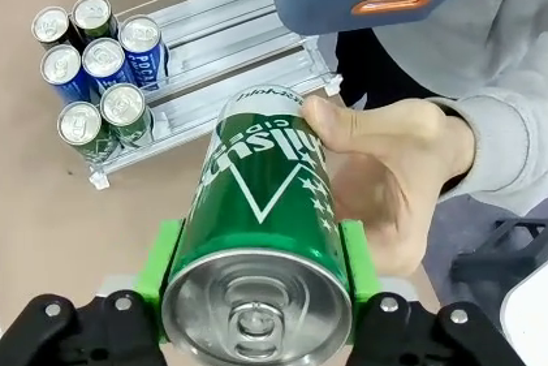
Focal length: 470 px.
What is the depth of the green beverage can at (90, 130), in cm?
52.9
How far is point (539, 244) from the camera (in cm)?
113.6
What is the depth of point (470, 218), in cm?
155.0
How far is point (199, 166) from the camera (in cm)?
64.6
